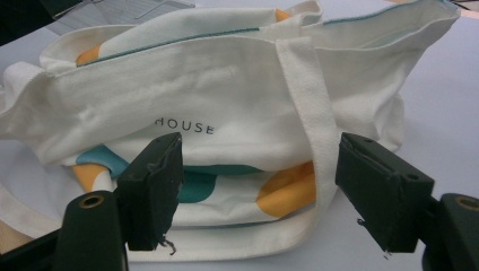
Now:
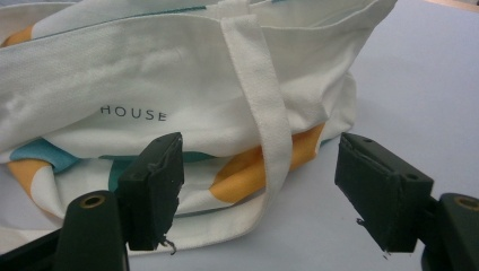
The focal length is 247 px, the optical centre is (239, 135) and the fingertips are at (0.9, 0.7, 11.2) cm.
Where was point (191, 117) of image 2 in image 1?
[238, 132]
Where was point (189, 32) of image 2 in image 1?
[242, 52]
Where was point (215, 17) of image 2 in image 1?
[268, 38]
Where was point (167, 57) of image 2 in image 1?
[220, 74]
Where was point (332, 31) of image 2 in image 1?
[383, 52]
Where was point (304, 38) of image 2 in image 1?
[353, 59]
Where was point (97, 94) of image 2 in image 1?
[157, 107]
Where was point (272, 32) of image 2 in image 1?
[324, 53]
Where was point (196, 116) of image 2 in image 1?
[243, 131]
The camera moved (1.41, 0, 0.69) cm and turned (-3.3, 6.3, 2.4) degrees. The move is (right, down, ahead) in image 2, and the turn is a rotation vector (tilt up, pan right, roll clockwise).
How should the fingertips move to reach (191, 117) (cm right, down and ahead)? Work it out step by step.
Same point in image 1: (238, 132)
Lens distortion: small
Corrected for the turn = (238, 132) rotated by (3.3, -6.3, -2.4) degrees = (210, 118)
Parallax in x = 210 - 191 = 19 px
Pixels from centre = 210 - 239 = -29 px
Depth = (focal length * move right - pixels from centre * move ahead) / parallax = (247 * 1.41 - (-29) * 0.69) / 19 = (348.27 - (-20.01)) / 19 = 368.28 / 19 = 19.4 cm
Right of the camera = (x - centre x) * depth / focal length = (191 - 239) * 19.4 / 247 = -3.8 cm
Down from the camera = (y - centre y) * depth / focal length = (117 - 135) * 19.4 / 247 = -1.4 cm
Offset = (right, down, depth) - fingertips = (-3.8, -1.4, 19.4) - (0.9, 0.7, 11.2) = (-4.7, -2.1, 8.2) cm
Would closing now pinch that exact spot? no
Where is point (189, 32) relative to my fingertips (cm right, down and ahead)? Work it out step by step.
Same point in image 1: (242, 52)
Lens distortion: small
Corrected for the turn = (242, 52) rotated by (3.3, -6.3, -2.4) degrees = (211, 36)
Parallax in x = 211 - 189 = 22 px
Pixels from centre = 211 - 239 = -28 px
Depth = (focal length * move right - pixels from centre * move ahead) / parallax = (247 * 1.41 - (-28) * 0.69) / 22 = (348.27 - (-19.32)) / 22 = 367.59 / 22 = 16.7 cm
Right of the camera = (x - centre x) * depth / focal length = (189 - 239) * 16.7 / 247 = -3.4 cm
Down from the camera = (y - centre y) * depth / focal length = (32 - 135) * 16.7 / 247 = -7.0 cm
Offset = (right, down, depth) - fingertips = (-3.4, -7.0, 16.7) - (0.9, 0.7, 11.2) = (-4.3, -7.7, 5.5) cm
Would closing now pinch that exact spot? no
